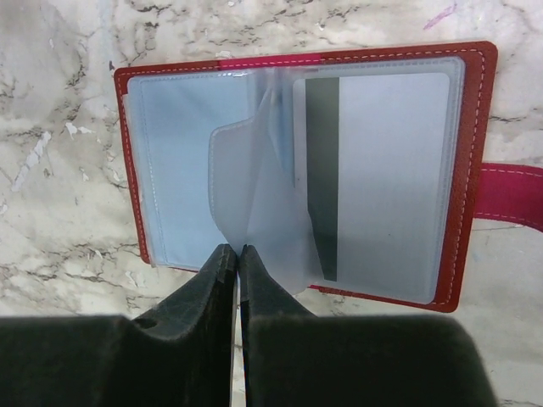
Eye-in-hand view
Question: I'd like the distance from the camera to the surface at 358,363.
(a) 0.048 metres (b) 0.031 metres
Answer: b

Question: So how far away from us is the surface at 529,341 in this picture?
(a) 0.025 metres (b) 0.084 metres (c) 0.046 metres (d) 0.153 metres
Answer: d

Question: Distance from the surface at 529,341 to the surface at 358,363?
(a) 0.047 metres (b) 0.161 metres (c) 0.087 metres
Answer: b

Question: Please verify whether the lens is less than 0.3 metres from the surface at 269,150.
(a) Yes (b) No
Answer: a

